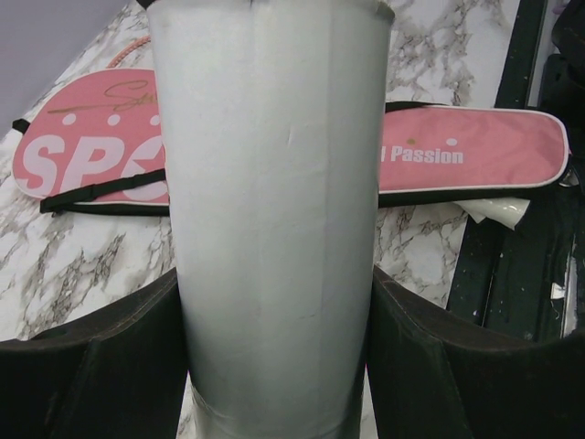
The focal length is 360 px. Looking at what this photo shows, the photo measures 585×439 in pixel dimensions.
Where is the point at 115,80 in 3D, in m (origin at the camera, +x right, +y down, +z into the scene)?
(-0.273, -0.219, 0.540)

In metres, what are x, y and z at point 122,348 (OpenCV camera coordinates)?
(-0.038, 0.028, 0.079)

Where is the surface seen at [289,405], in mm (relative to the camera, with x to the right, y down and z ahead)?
(-2, 50, 97)

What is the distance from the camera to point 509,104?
17.33 inches

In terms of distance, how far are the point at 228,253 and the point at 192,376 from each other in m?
0.050

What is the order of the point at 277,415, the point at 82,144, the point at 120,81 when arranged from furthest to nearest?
the point at 120,81, the point at 82,144, the point at 277,415

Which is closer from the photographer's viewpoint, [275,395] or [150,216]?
[275,395]

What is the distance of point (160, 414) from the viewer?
0.101 m

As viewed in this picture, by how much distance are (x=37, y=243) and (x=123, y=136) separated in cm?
18.0

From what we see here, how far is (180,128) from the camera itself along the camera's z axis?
8.4cm

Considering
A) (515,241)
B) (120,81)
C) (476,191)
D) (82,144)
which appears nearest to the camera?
(476,191)

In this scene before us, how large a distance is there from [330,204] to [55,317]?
0.443 metres

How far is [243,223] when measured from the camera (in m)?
0.083

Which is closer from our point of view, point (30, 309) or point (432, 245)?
point (432, 245)

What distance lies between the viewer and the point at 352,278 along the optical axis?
9.6 centimetres

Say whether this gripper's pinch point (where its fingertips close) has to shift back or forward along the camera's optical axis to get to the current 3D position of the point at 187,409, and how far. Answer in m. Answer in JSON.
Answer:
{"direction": "forward", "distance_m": 0.188}

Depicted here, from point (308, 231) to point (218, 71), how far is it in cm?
4.0

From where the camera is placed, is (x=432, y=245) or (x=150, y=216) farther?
(x=150, y=216)

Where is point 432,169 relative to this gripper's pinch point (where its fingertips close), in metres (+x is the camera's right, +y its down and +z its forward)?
(0.139, -0.071, 0.194)

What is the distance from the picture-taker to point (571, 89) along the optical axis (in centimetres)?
37.5

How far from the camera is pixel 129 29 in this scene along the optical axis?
0.669m

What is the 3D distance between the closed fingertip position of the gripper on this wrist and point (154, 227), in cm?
33.8

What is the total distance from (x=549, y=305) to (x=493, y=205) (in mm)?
105

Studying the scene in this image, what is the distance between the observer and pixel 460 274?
35.4 centimetres

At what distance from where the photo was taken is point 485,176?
327 mm

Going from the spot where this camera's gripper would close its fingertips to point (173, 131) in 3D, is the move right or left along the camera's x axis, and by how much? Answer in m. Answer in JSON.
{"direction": "left", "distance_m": 0.023}

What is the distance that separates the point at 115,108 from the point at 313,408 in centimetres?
53.8
